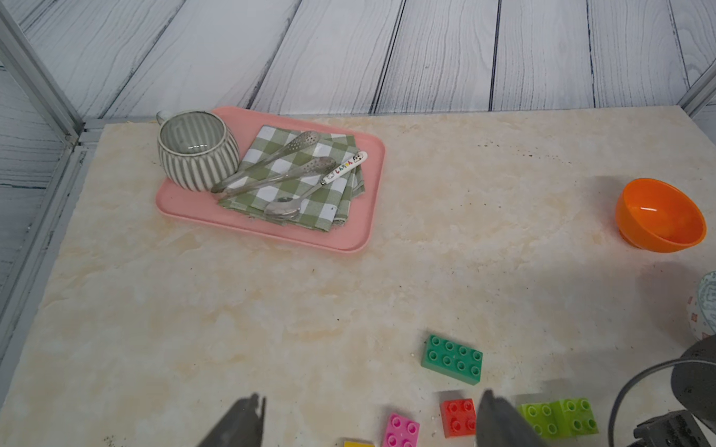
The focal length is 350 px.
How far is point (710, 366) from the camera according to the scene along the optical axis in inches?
8.48

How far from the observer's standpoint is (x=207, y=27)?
48.2 cm

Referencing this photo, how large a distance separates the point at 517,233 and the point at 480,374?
20.6 centimetres

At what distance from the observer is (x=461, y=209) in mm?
525

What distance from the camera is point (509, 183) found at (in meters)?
0.557

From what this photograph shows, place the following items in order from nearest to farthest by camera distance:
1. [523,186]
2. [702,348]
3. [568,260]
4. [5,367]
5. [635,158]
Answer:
[702,348]
[5,367]
[568,260]
[523,186]
[635,158]

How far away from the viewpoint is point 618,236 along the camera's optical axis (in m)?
0.520

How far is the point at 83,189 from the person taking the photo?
492 mm

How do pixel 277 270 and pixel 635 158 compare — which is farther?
pixel 635 158

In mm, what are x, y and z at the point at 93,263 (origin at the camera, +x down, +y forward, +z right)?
(45, 440, -326)

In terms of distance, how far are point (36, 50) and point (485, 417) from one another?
0.669 metres

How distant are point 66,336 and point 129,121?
32.9cm

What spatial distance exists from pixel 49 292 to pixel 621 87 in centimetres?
95.5

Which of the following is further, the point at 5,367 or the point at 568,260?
the point at 568,260

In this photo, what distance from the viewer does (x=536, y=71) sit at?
0.609m

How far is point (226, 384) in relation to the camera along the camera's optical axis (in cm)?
38.4

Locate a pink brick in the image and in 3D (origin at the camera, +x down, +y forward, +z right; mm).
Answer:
[400,437], at (198, 359, 43)

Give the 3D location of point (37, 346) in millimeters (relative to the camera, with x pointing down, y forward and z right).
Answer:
(124, 389, -346)
